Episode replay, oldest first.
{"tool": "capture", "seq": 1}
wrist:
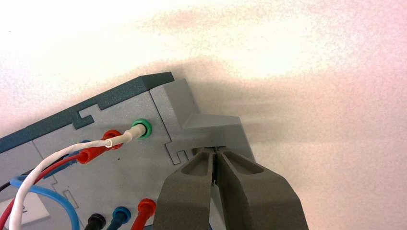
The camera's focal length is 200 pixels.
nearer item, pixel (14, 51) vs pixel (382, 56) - pixel (382, 56)
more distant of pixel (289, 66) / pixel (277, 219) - pixel (289, 66)
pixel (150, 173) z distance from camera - 0.147 m
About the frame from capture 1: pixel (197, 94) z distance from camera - 0.212 m
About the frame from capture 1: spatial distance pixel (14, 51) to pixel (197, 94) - 0.205 m
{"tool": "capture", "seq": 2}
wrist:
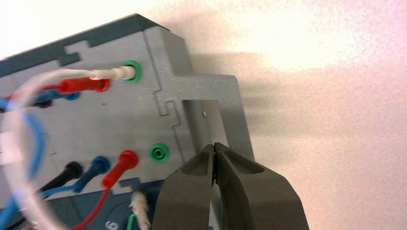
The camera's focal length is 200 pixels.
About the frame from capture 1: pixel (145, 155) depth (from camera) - 0.146 m
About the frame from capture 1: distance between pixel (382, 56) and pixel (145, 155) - 0.225 m
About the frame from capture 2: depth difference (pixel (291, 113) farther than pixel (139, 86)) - 0.078 m
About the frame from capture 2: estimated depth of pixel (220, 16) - 0.206 m
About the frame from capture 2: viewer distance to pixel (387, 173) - 0.226 m
